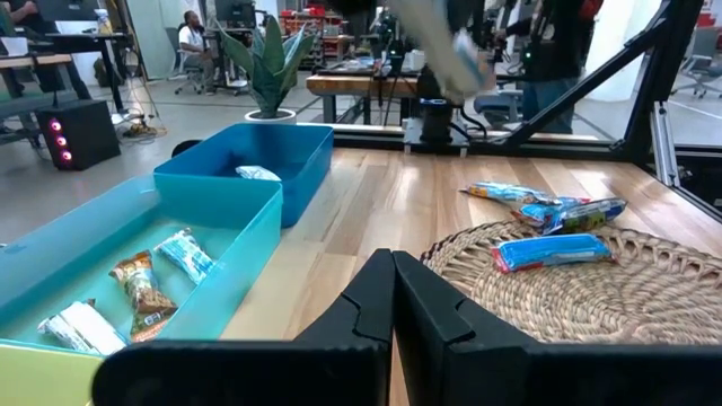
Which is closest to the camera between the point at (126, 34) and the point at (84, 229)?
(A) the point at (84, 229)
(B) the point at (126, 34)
A
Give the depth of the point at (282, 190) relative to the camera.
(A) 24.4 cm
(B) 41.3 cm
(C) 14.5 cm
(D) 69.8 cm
B
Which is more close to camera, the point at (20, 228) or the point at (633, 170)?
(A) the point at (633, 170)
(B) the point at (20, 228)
A
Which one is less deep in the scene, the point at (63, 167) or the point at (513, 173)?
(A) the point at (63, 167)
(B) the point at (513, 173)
B
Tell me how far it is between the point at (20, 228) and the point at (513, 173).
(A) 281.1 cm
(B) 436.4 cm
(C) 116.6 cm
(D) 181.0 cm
A
